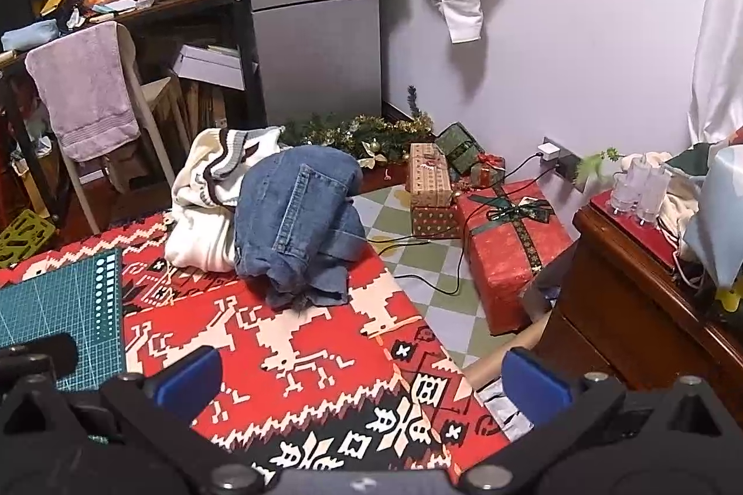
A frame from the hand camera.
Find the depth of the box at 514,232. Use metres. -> 0.986 meters
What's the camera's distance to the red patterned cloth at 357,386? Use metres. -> 0.411 meters
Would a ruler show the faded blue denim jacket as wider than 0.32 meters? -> Nope
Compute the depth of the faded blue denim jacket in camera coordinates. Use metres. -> 0.477 meters
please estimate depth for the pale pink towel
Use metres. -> 0.920 meters
